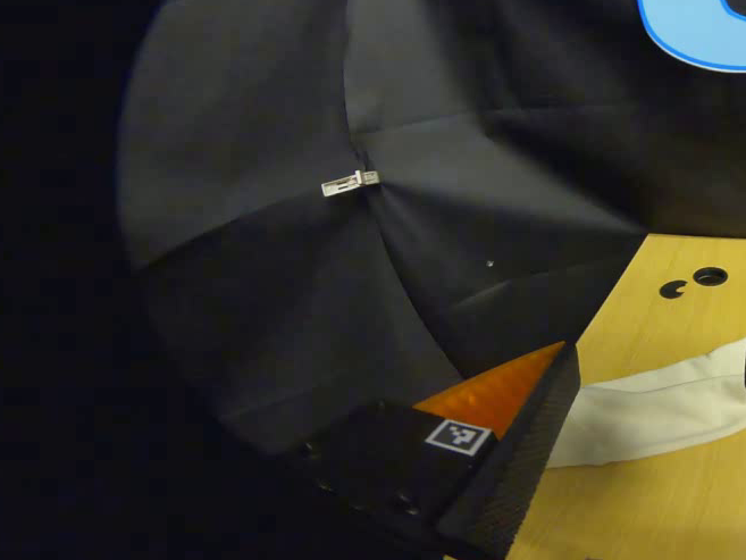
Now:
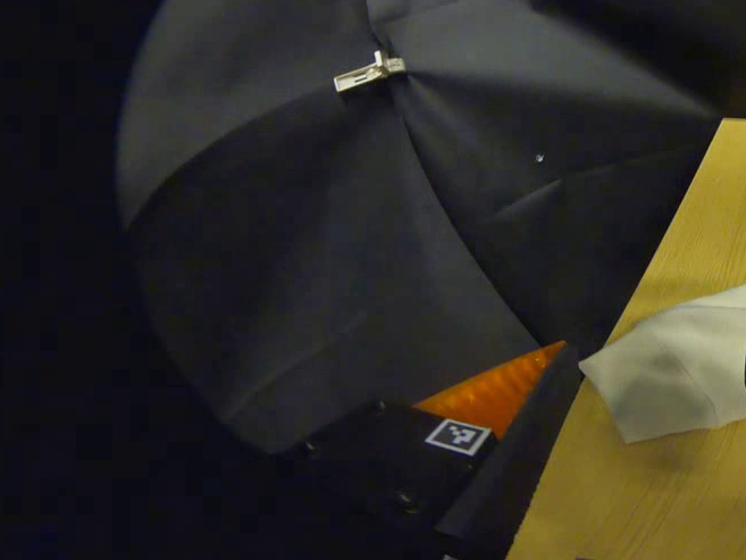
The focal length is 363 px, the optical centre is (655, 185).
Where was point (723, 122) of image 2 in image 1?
[647, 238]
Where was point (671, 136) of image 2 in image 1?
[602, 249]
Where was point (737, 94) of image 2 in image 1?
[660, 213]
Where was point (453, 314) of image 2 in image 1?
[416, 383]
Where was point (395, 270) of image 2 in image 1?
[369, 344]
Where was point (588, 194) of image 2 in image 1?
[530, 294]
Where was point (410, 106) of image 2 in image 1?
[383, 212]
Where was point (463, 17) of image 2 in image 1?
[429, 138]
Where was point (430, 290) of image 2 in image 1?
[398, 362]
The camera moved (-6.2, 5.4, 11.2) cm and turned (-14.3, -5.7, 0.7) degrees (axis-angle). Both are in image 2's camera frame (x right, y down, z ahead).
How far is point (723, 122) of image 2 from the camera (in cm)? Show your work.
In image 1: (647, 238)
Lens distortion: too large to triangulate
Depth by eye ≈ 61.5 cm
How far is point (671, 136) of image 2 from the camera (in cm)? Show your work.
In image 1: (602, 249)
Lens distortion: too large to triangulate
Depth by eye ≈ 60.0 cm
